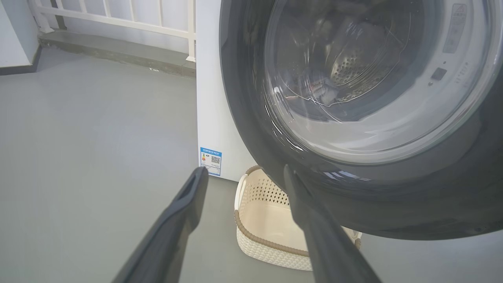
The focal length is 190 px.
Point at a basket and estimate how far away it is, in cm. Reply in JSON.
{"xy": [267, 220], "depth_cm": 54.6}
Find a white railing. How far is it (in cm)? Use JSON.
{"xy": [118, 19], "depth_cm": 107.1}
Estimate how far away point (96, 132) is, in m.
0.701
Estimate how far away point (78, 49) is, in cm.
114.7
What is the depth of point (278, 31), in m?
0.350
